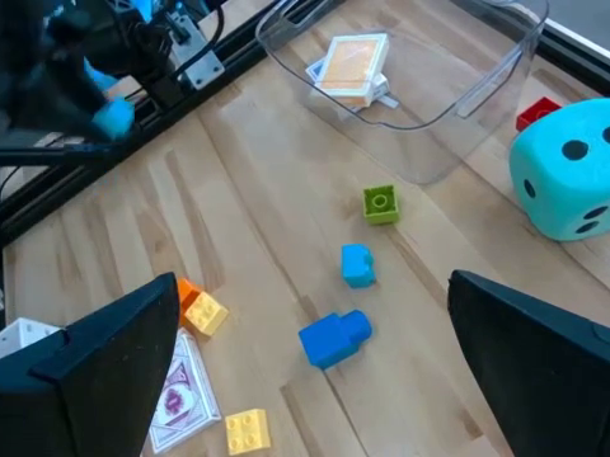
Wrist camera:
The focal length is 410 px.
<question>depth of the point at (313, 188)
Give it in mm. Return JSON.</question>
<answer>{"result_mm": 464}</answer>
<question>depth of the point at (412, 203)
Give it in mm. Return JSON.</question>
<answer>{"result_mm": 416}</answer>
<question>depth of the point at (285, 368)
Give it in mm. Return JSON.</question>
<answer>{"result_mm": 387}</answer>
